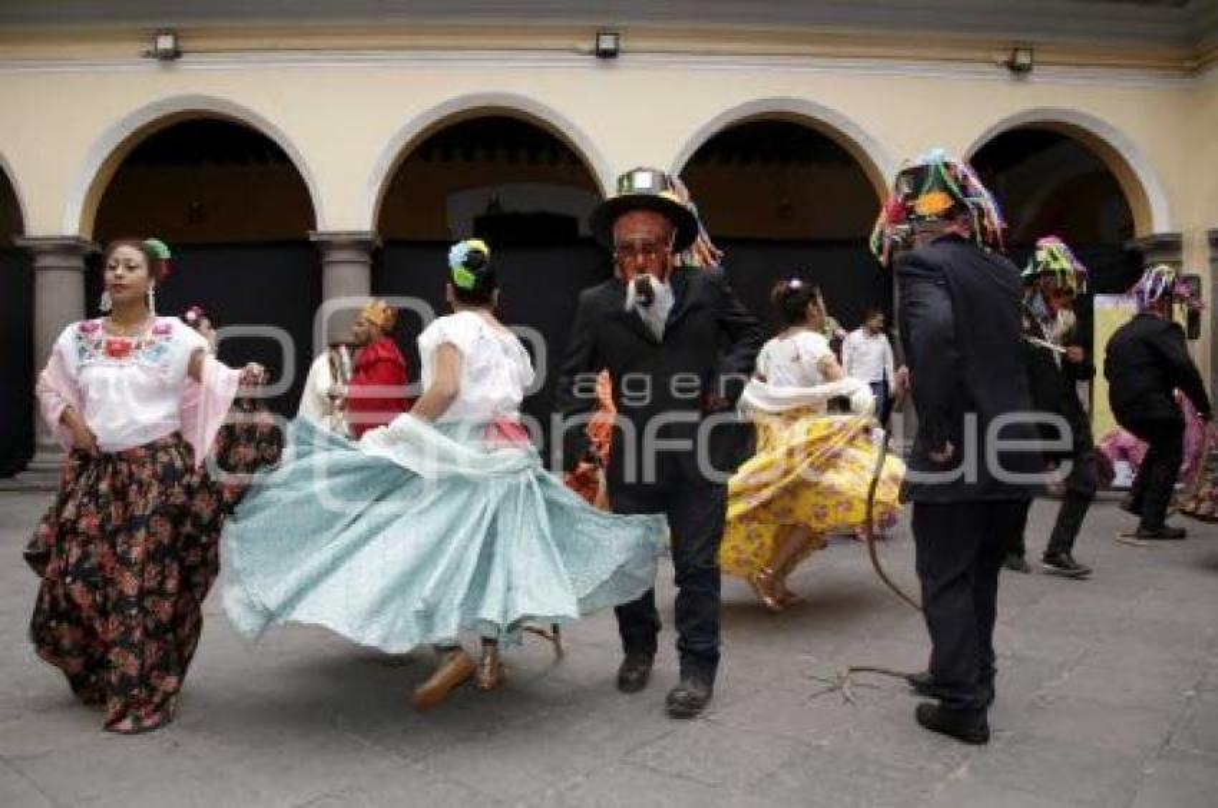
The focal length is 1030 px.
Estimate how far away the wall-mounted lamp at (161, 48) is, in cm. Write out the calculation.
Endpoints: (144, 52), (183, 52)
Actual span ≈ 36.0 cm
Apparent span = 183 − 144 = 39 px
Depth = focal length × actual span ÷ apparent span = 1030 × 36.0 ÷ 39 = 950.8 cm
